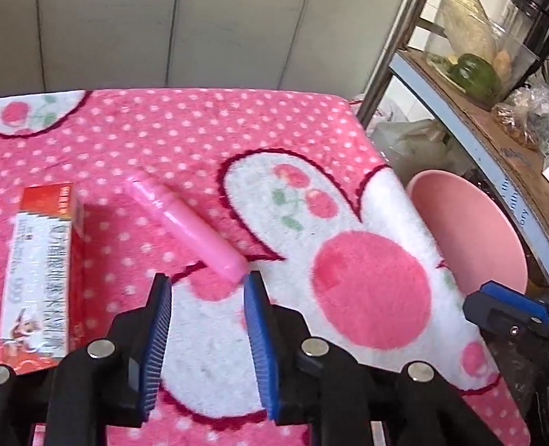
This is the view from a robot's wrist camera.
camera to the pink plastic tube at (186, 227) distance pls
23.2 centimeters.
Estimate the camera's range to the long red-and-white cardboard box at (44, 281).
16.6 centimeters.
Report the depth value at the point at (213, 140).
31.7 centimeters.
